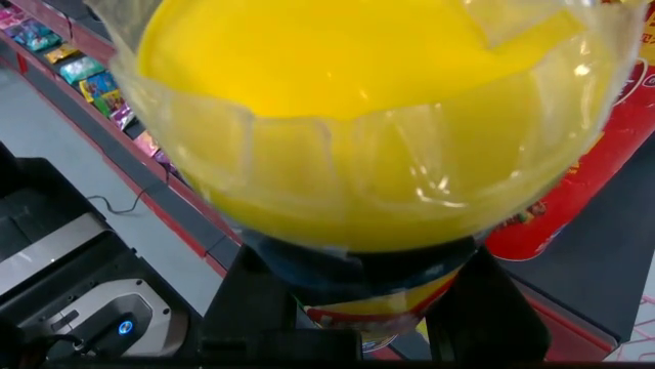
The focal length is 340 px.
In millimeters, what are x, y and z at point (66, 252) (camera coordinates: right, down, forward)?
(-344, 89, 448)

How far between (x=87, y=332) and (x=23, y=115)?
6.281 feet

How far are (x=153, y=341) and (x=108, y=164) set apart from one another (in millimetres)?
1387

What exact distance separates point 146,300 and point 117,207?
3.824ft

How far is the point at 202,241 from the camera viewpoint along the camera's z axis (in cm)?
124.1

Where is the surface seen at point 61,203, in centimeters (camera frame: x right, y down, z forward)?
(-38.9, 2.6, 49.9)

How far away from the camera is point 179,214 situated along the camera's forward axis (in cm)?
130.8

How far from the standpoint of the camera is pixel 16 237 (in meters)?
0.460

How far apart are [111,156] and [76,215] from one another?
1168mm

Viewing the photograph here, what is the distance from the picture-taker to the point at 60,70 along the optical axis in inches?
46.63

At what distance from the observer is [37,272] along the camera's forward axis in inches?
17.00

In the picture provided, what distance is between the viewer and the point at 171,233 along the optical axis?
4.333ft

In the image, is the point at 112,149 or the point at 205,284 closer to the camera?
the point at 205,284

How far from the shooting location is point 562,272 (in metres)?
0.242

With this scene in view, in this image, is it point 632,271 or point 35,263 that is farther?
point 35,263

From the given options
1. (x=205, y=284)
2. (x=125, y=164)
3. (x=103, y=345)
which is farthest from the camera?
(x=125, y=164)

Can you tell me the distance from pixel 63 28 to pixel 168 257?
0.858 metres

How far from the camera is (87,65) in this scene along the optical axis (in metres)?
1.175

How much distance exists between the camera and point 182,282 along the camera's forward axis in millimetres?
1219

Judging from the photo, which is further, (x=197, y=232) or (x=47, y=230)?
(x=197, y=232)

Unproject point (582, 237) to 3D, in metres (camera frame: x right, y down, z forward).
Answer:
(0.201, 0.040, 0.258)

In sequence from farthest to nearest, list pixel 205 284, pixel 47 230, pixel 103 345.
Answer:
1. pixel 205 284
2. pixel 47 230
3. pixel 103 345

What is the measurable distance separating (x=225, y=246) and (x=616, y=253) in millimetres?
1136
